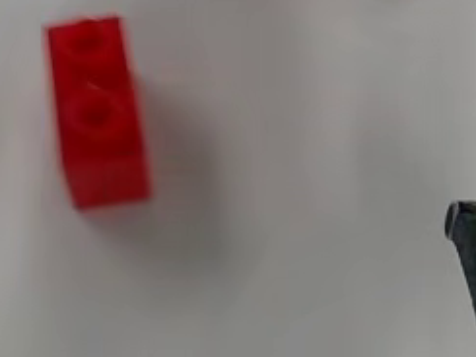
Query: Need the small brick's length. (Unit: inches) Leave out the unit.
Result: 1.5
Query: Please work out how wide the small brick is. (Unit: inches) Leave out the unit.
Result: 0.6
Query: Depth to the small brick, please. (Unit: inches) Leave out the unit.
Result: 5.9
